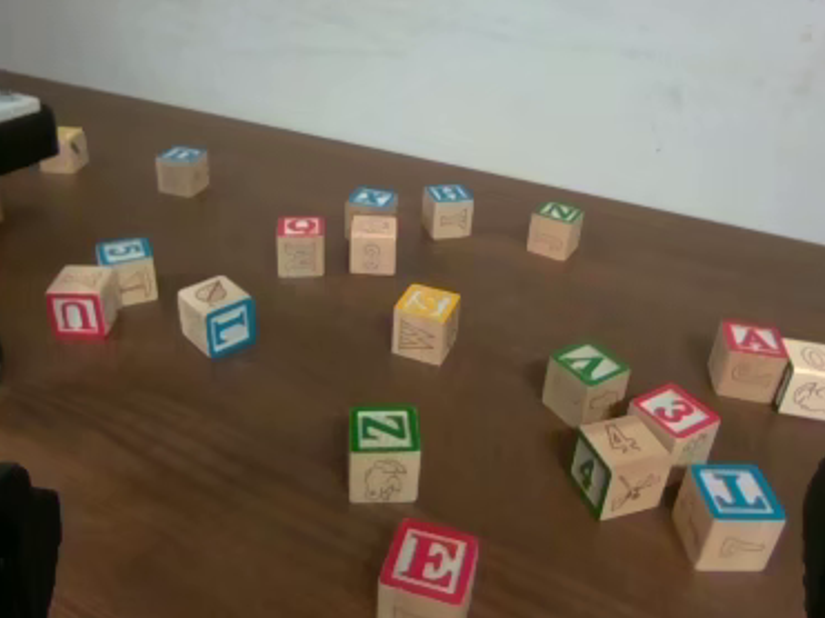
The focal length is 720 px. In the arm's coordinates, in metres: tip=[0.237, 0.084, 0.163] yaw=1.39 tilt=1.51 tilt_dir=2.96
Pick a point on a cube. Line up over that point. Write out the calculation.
Cube: pixel (730, 521)
Going straight down, the gripper lands: below the picture
Error right in the picture ~ 0.137 m
Error up in the picture ~ 0.133 m
Picture right, in the arm's axes = (cos(yaw), sin(yaw)) = (cos(1.39), sin(1.39)) = (0.180, 0.984)
Picture up, in the arm's axes = (-sin(yaw), cos(yaw)) = (-0.984, 0.180)
Move = error right * picture right + error up * picture up = 0.137 * (0.180, 0.984) + 0.133 * (-0.984, 0.180) = (-0.106, 0.159) m
Target = tip + move = (0.237, 0.084) + (-0.106, 0.159) = (0.131, 0.243) m
Distance to move = sqrt((-0.106)**2 + 0.159**2) = 0.191 m
Lined up to begin with (within 0.02 m)? 0.191 >= 0.02, so no
